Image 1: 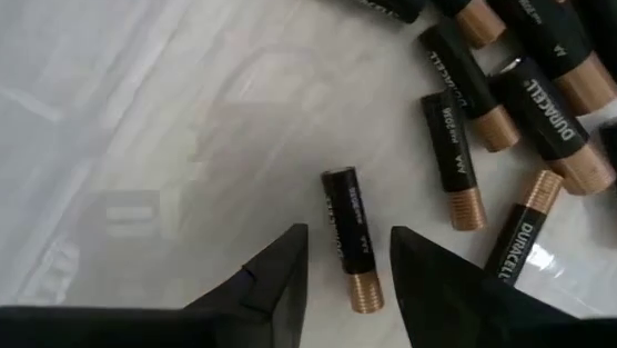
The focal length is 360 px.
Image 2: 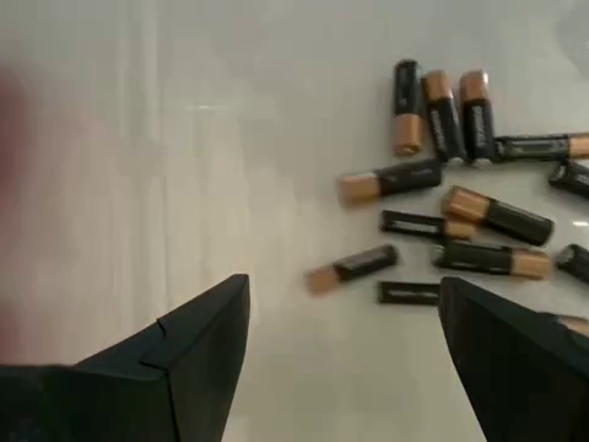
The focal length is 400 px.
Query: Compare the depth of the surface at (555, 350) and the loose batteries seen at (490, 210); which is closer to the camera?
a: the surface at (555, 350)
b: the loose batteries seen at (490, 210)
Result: a
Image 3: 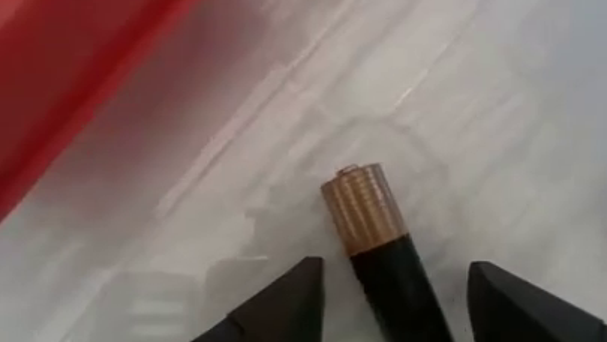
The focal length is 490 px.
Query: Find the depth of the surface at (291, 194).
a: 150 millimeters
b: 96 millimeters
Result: b
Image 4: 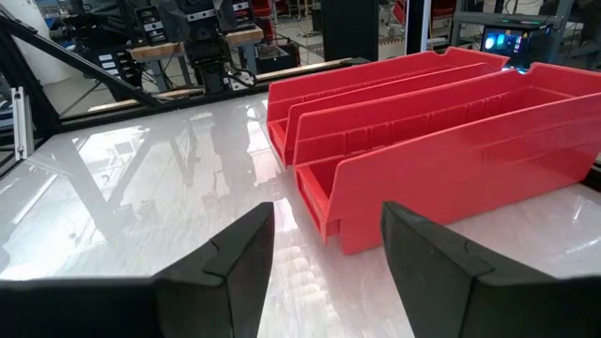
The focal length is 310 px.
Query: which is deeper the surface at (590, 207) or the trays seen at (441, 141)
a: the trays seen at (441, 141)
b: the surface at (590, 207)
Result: b
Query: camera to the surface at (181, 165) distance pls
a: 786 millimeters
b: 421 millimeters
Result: b
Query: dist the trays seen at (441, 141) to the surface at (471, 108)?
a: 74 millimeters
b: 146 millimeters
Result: b
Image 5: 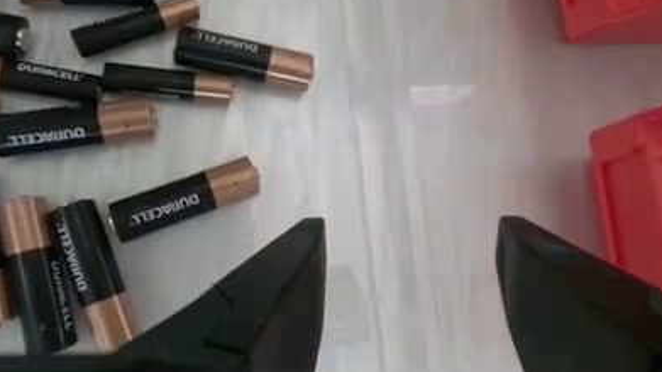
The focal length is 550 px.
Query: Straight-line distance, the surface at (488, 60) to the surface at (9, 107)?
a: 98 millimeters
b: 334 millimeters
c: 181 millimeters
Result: c
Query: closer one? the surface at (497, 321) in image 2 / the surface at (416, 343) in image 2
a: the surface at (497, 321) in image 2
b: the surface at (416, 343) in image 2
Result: a
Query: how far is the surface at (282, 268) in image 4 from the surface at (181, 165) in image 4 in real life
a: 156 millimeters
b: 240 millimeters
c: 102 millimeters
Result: b
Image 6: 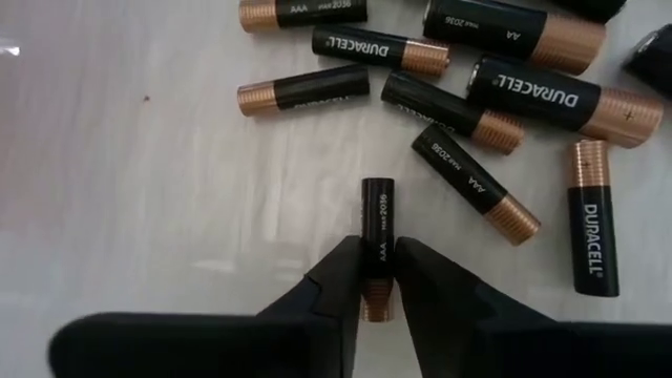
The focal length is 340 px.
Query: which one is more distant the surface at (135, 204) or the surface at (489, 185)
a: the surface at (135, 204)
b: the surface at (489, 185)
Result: a
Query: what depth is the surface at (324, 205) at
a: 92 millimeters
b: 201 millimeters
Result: a
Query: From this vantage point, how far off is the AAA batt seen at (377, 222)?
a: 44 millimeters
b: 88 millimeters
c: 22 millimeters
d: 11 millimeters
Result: b
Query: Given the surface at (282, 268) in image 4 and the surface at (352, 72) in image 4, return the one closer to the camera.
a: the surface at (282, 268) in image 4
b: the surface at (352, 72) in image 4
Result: a
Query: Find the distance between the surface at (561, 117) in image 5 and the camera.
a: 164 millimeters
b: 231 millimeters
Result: b
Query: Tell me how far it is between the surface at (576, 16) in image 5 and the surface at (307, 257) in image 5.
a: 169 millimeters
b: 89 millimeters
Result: a
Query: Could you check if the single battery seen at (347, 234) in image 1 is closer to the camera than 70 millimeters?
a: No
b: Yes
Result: a
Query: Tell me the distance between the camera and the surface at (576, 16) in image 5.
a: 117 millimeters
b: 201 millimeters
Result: b
